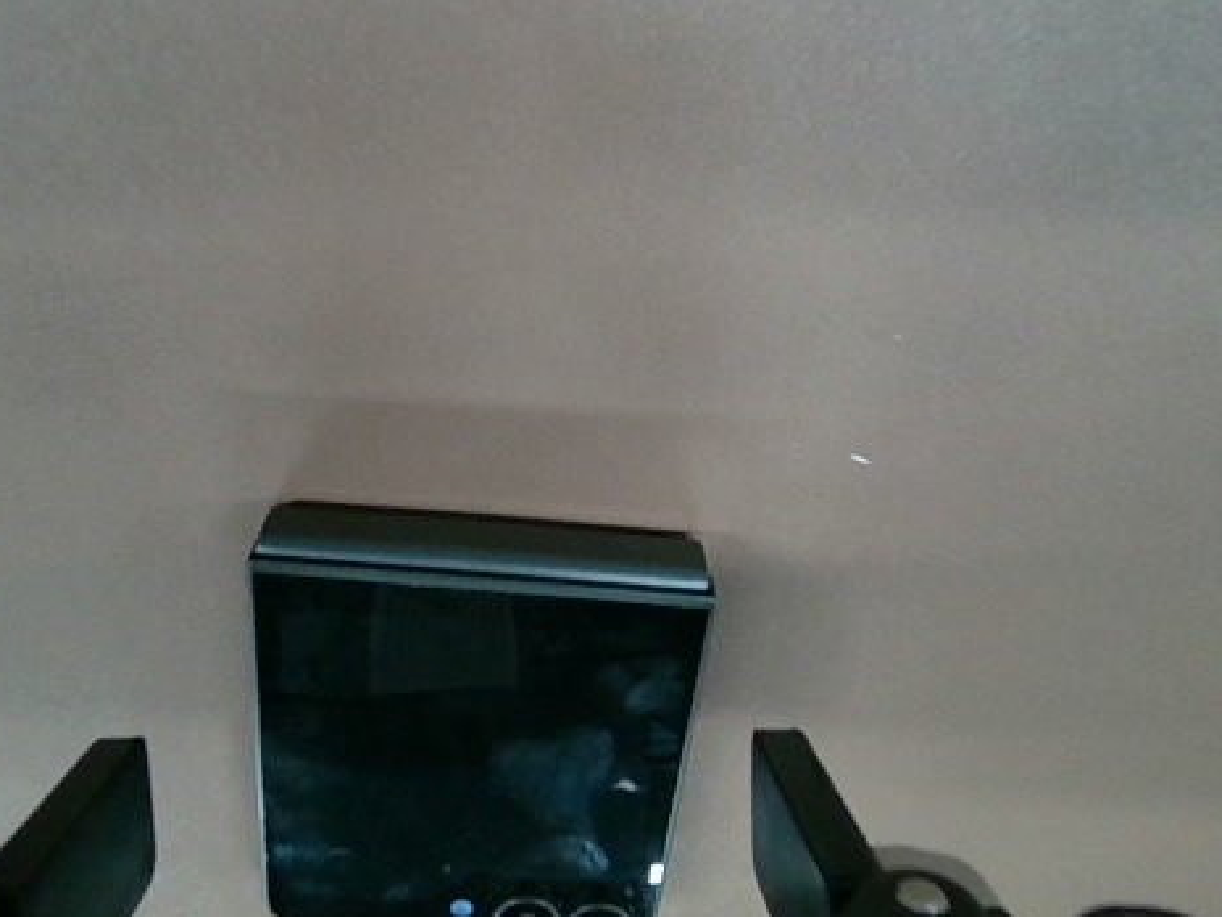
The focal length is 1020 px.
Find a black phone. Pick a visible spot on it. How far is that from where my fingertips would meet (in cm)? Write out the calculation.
Where the fingertips would meet: at (452, 752), depth: about 16.4 cm
Black phone: at (475, 681), depth: about 16.4 cm
Forward = object depth - fingertip depth = 16.4 - 16.4 = 0.0 cm
Right of the fingertips: about 0.4 cm
Down from the fingertips: about -1.2 cm
Straight-line distance = sqrt(forward^2 + right^2 + down^2) = sqrt(0.0^2 + 0.4^2 + (-1.2)^2) = 1.3 cm
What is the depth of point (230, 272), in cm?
15.3
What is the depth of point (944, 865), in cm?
19.4
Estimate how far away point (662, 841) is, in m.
0.176
